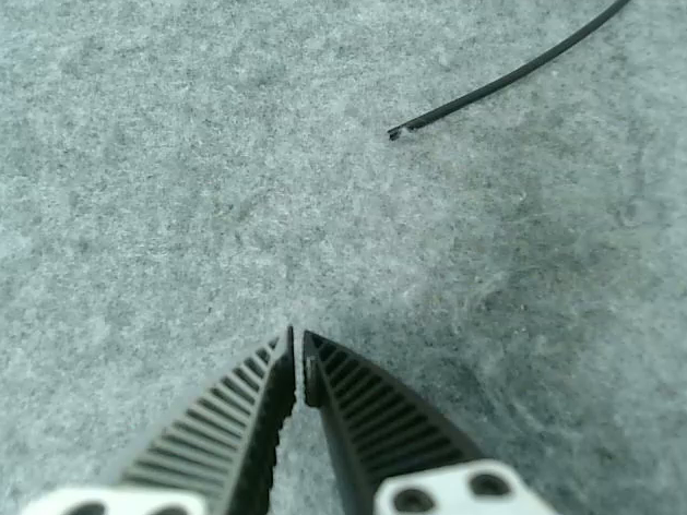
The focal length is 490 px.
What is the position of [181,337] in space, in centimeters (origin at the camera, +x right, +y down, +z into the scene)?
(-5.2, 2.6, 15.8)

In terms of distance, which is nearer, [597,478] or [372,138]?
[597,478]

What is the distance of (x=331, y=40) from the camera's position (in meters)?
0.189

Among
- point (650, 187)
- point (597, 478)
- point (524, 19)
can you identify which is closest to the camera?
point (597, 478)

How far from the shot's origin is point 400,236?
0.545 ft

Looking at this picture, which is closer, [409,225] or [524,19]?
[409,225]

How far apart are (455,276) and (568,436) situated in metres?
0.057

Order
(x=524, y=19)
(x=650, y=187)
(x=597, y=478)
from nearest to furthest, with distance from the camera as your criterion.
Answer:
(x=597, y=478)
(x=650, y=187)
(x=524, y=19)

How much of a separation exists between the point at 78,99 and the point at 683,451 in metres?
0.234

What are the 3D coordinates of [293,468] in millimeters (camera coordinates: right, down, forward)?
(-15, 62, 145)

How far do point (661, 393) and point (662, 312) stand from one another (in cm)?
2.5

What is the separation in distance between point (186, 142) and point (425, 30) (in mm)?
100

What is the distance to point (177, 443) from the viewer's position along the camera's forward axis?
0.278ft

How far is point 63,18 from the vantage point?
0.196m

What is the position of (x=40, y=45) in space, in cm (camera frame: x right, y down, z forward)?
(-11.9, -8.3, 19.3)

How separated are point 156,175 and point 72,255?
0.039 meters

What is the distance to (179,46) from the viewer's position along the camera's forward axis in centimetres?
19.0

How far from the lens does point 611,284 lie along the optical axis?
6.27 inches

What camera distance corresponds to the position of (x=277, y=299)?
16.1 cm

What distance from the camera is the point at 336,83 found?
18.3 cm

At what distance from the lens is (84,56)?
190 millimetres

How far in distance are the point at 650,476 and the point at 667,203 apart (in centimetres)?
8.8

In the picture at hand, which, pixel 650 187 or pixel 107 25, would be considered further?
pixel 107 25
